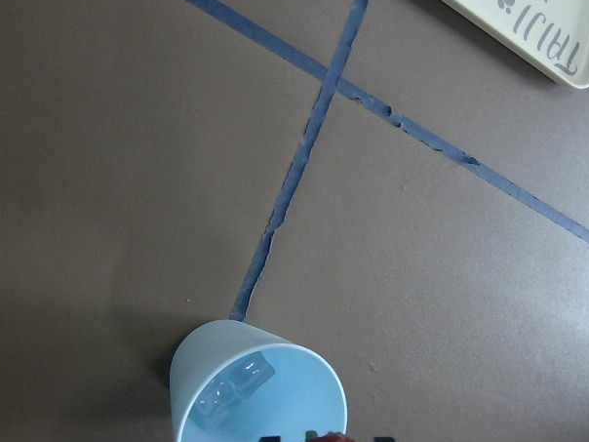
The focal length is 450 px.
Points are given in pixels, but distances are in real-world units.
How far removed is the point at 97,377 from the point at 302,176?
0.162 m

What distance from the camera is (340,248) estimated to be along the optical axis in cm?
29.8

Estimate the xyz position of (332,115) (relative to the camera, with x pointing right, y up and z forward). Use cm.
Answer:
(2.4, 6.7, 29.0)

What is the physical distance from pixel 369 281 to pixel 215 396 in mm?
123

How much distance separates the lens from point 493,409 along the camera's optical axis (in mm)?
363

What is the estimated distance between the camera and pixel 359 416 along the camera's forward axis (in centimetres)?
31.1

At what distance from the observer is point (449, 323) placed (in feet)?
1.112

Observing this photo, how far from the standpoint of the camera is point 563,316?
391mm

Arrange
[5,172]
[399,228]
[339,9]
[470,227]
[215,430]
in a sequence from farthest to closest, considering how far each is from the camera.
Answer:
[470,227], [399,228], [339,9], [215,430], [5,172]

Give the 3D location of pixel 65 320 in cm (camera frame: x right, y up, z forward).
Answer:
(-11.8, -5.1, 23.4)

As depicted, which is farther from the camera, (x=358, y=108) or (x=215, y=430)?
(x=358, y=108)

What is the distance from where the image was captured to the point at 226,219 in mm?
266

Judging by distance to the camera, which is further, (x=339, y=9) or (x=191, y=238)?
(x=339, y=9)

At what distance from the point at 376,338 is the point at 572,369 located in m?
0.215

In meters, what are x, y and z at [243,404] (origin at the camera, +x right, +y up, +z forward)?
(-0.030, -0.107, 0.265)

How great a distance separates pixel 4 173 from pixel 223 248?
11.6 cm

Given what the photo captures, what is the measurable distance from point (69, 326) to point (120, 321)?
25mm

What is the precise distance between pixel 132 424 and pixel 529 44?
38.6 centimetres

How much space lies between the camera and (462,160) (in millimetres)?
336

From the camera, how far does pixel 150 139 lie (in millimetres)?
247

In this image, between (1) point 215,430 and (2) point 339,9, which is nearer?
(1) point 215,430

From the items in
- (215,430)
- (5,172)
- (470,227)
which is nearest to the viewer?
(5,172)

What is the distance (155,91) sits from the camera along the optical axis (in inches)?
9.70
